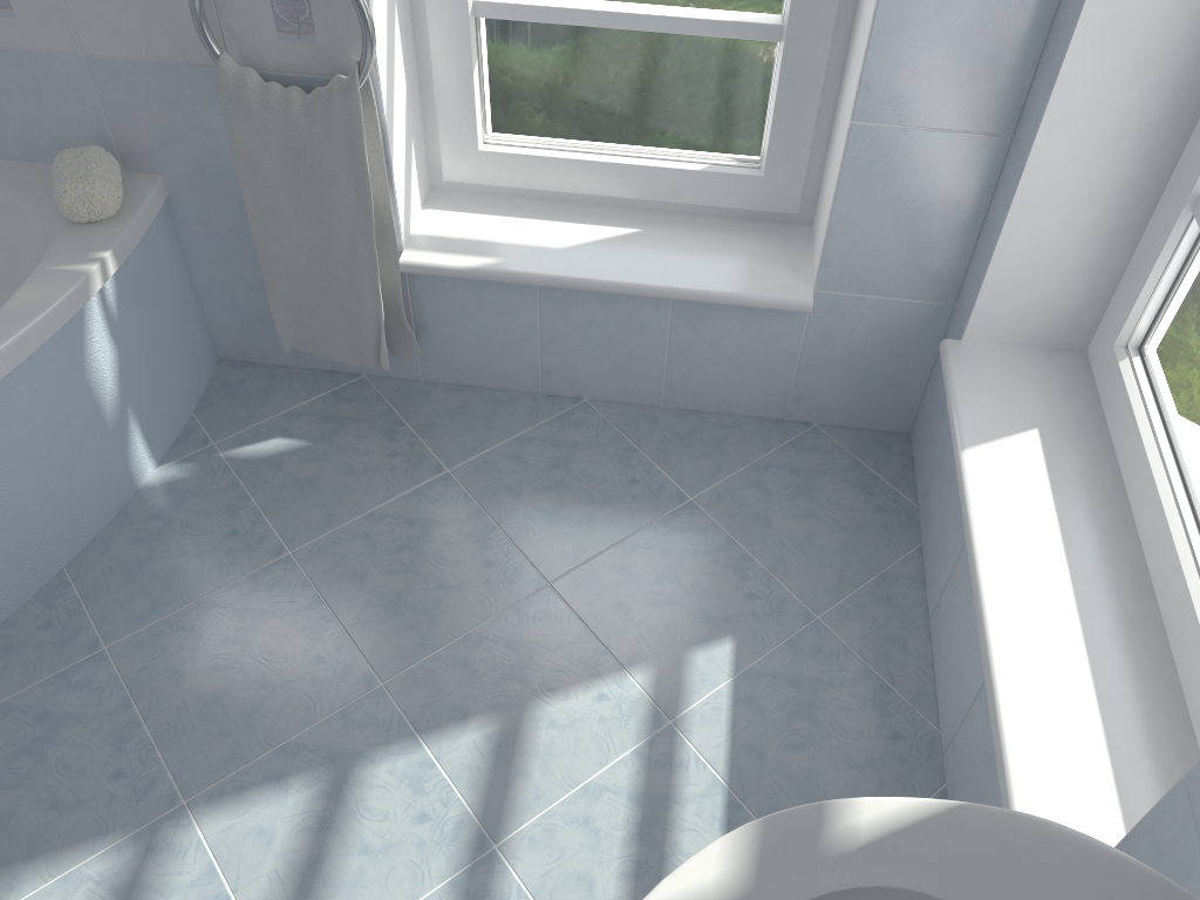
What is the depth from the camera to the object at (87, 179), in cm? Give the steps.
Edge pixels: (87, 145), (87, 223)
Actual size across the line of sight ~ 13.3 cm
Size in pixels = 223 - 145 = 78 px
Focal length ~ 1040 px
Distance = focal length * actual size / size in pixels = 1040 * 13.3 / 78 = 177.3 cm
